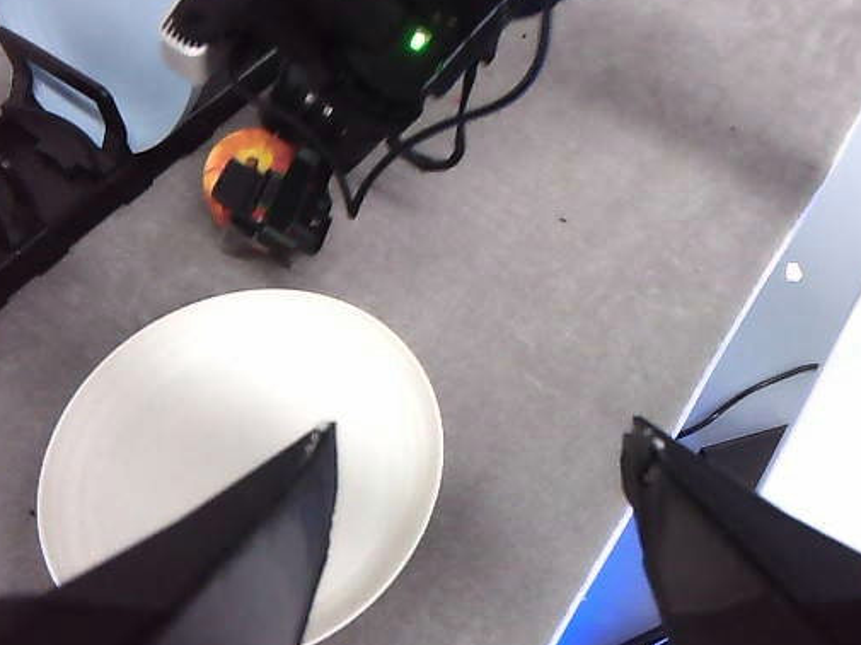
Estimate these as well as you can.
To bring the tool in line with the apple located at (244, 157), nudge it left.
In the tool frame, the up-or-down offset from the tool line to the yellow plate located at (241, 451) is 16 centimetres down.
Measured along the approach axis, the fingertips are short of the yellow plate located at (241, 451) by 25 centimetres.
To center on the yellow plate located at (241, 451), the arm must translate left.
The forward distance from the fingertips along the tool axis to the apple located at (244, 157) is 34 centimetres.
